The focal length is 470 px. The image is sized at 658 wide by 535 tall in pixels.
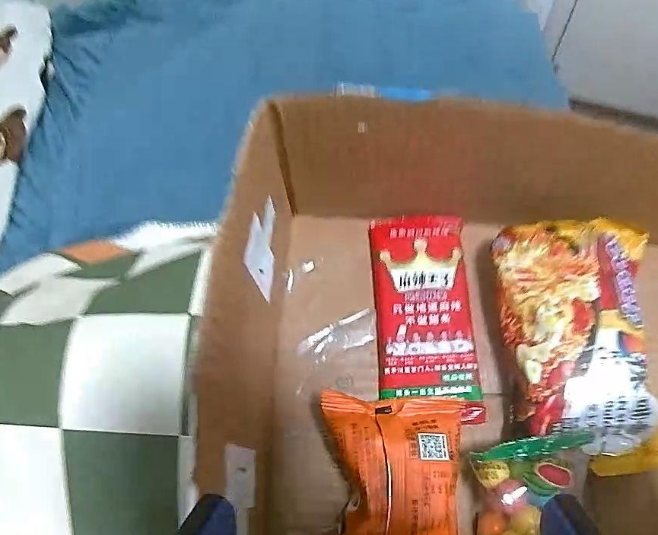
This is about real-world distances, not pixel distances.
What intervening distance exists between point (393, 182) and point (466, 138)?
0.173ft

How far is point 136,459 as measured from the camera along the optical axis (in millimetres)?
226

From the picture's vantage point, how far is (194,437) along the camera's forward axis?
150 mm

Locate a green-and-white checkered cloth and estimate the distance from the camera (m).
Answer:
(25, 432), 0.229 m

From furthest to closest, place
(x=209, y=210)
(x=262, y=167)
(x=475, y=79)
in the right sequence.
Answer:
(x=475, y=79) > (x=209, y=210) > (x=262, y=167)

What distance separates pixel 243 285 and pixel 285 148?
0.280ft

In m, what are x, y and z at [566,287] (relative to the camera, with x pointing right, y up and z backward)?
(0.135, -0.007, -0.243)

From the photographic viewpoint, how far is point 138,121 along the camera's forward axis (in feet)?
2.92

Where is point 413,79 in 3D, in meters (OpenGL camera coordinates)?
(0.162, 0.401, -0.915)

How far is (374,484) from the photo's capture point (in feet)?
0.65

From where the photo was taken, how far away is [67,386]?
24.0 cm

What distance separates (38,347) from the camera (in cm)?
25.3

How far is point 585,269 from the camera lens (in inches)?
9.76

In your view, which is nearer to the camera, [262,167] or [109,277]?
[262,167]

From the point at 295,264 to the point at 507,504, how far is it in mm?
186

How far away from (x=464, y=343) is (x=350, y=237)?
0.321 ft

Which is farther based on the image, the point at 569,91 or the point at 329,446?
the point at 569,91

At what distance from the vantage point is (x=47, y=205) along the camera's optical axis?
31.36 inches
